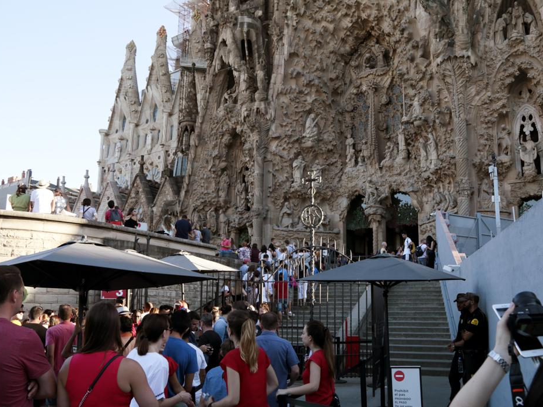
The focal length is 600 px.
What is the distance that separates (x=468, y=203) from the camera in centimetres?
2267

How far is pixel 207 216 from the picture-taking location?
31036 mm

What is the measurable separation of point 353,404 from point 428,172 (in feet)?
56.0

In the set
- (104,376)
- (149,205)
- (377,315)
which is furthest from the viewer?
(149,205)

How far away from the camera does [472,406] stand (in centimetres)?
180

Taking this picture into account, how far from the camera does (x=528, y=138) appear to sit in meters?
22.6

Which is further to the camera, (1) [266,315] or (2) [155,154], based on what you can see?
(2) [155,154]

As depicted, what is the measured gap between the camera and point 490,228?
1774cm

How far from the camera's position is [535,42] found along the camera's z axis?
2199 cm

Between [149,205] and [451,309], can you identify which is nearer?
[451,309]

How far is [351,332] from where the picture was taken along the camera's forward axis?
38.8ft

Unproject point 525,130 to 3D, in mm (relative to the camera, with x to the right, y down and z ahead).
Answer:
(9829, -2838, 22725)

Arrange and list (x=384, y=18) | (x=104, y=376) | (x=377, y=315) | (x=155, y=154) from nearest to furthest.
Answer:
(x=104, y=376), (x=377, y=315), (x=384, y=18), (x=155, y=154)

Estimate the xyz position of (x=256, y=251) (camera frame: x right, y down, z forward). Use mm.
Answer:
(-496, 1651, 20527)

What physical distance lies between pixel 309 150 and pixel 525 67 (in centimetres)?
1028

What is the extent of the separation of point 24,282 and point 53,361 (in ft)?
6.67

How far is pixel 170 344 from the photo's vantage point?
5192mm

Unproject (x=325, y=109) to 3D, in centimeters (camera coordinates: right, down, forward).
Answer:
(263, -461, 2915)

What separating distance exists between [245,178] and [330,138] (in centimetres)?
494

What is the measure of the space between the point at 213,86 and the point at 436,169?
13.7 metres

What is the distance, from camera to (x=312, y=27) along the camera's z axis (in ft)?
94.4

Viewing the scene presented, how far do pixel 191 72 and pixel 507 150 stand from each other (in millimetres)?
21840

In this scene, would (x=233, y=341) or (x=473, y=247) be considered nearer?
(x=233, y=341)
